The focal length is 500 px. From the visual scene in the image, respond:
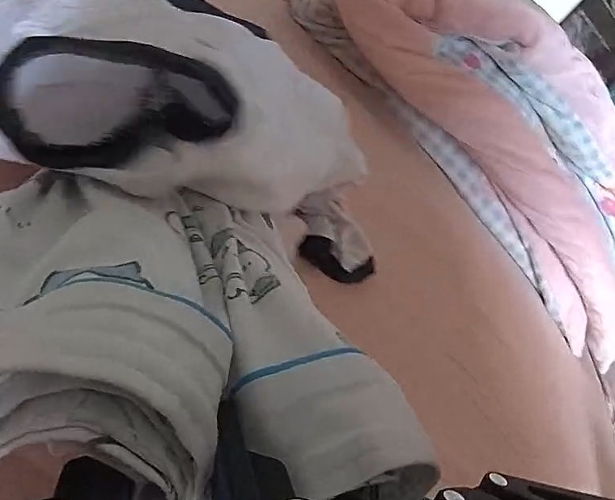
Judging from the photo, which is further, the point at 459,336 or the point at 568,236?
the point at 568,236

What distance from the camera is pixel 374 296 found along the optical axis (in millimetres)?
425

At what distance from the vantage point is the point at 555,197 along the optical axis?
0.78m

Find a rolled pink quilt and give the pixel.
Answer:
(502, 154)

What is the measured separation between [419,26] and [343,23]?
0.12 metres

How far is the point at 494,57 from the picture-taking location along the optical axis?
736mm

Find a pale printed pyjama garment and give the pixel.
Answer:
(49,316)

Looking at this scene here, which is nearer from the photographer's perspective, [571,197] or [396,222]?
[396,222]

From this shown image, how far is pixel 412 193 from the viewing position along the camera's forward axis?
2.194 feet

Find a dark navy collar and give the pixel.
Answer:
[114,98]

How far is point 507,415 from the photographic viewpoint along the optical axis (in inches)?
19.91

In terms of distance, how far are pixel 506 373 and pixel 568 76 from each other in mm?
515

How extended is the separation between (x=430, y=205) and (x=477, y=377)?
0.28 metres

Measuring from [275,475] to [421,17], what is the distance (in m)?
0.75

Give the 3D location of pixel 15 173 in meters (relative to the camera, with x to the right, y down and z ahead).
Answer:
(-0.144, -0.041, 0.219)

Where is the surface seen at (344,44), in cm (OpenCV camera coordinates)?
(7.6, -33.5, 78.0)

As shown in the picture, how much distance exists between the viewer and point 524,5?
27.52 inches

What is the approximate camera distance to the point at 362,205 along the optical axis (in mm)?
524

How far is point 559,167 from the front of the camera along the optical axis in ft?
2.56
